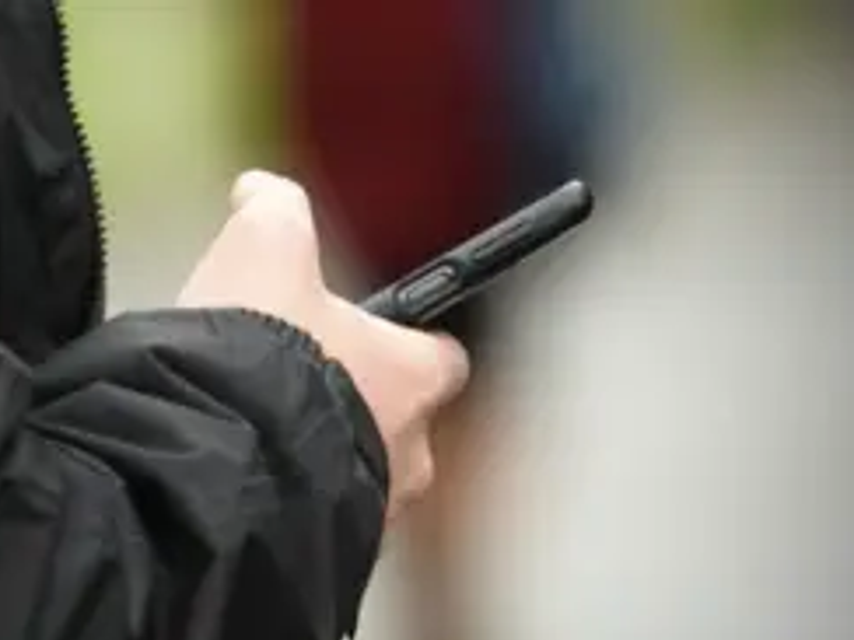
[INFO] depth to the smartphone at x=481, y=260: 1.35 m
